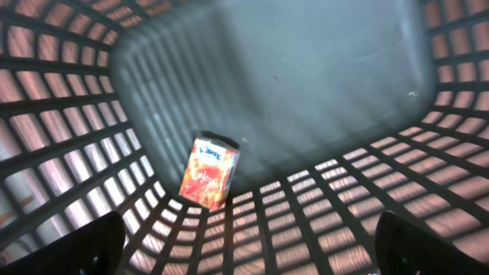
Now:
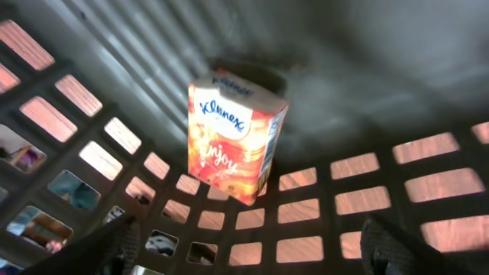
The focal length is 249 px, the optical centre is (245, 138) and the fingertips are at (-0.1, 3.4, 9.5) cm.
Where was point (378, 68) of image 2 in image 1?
[277, 142]
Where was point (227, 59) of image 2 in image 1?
[213, 132]
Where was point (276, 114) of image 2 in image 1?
[236, 153]
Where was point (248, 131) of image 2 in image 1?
[222, 159]
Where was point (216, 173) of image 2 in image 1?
[200, 188]
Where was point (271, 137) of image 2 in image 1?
[232, 165]
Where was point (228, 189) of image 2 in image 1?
[204, 200]
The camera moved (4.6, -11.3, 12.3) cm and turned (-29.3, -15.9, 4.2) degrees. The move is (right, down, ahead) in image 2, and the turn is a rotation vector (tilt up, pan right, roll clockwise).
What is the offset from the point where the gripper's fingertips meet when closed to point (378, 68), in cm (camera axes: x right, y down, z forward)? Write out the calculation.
Match in image 1: (277, 142)
Lens distortion: small
With the camera's turn undone = (277, 142) rotated by (29.3, 15.9, -4.2) degrees = (359, -10)
Shift in y = -10 - 68 = -78 px
Pixels from centre = -10 - 138 = -148 px
Depth = (focal length * move down - pixels from centre * move ahead) / shift = (249 * (-11.3) - (-148) * 12.3) / (-78) = (-2813.7 - (-1820.4)) / (-78) = -993.3 / (-78) = 12.7 cm
Right of the camera = (x - centre x) * depth / focal length = (378 - 245) * 12.7 / 249 = 6.8 cm
Down from the camera = (y - centre y) * depth / focal length = (68 - 138) * 12.7 / 249 = -3.6 cm
From the fingertips = (right, down, depth) - fingertips = (6.8, -3.6, 12.7) - (-0.1, 3.4, 9.5) = (6.9, -7.0, 3.2) cm
Between the fingers? no
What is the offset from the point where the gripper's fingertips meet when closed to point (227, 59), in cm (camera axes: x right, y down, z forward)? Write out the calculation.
Match in image 1: (213, 132)
Lens distortion: small
With the camera's turn undone = (213, 132) rotated by (29.3, 15.9, -4.2) degrees = (279, -11)
Shift in y = -11 - 59 = -70 px
Pixels from centre = -11 - 138 = -149 px
Depth = (focal length * move down - pixels from centre * move ahead) / shift = (249 * (-11.3) - (-149) * 12.3) / (-70) = (-2813.7 - (-1832.7)) / (-70) = -981 / (-70) = 14.0 cm
Right of the camera = (x - centre x) * depth / focal length = (227 - 245) * 14.0 / 249 = -1.0 cm
Down from the camera = (y - centre y) * depth / focal length = (59 - 138) * 14.0 / 249 = -4.4 cm
From the fingertips = (right, down, depth) - fingertips = (-1.0, -4.4, 14.0) - (-0.1, 3.4, 9.5) = (-0.9, -7.8, 4.5) cm
Between the fingers? no
